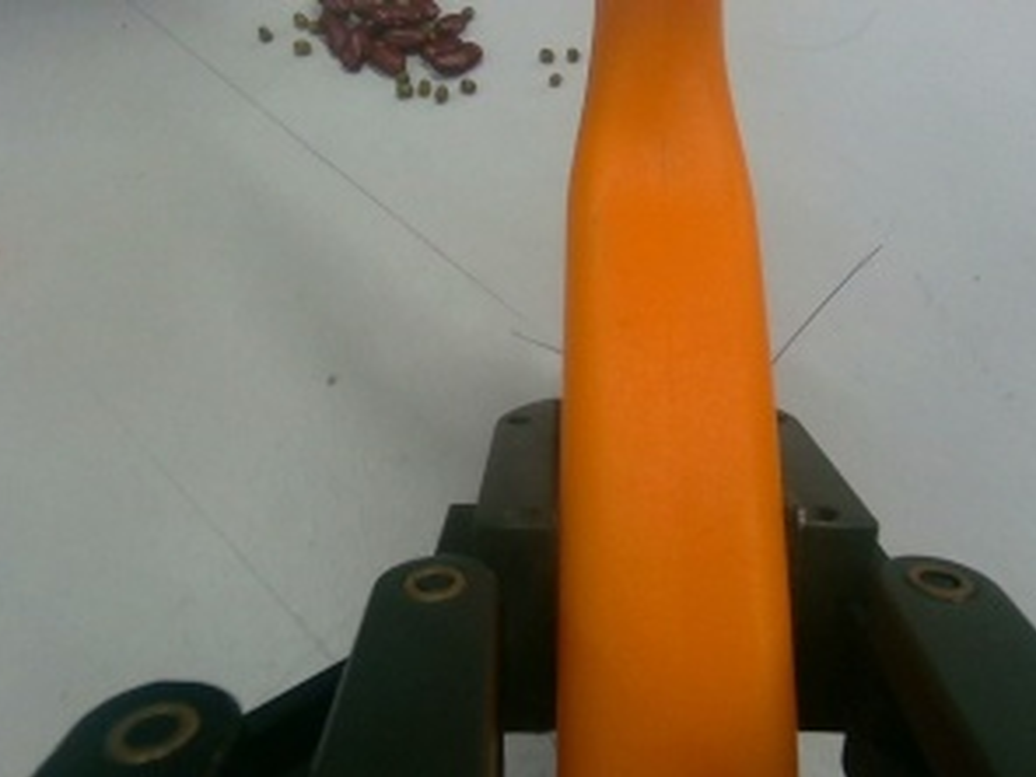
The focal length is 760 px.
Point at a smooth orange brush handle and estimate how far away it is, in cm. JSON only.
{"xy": [673, 596], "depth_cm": 7.3}
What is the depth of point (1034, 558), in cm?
18.0
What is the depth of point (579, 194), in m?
0.093
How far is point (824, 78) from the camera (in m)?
0.249
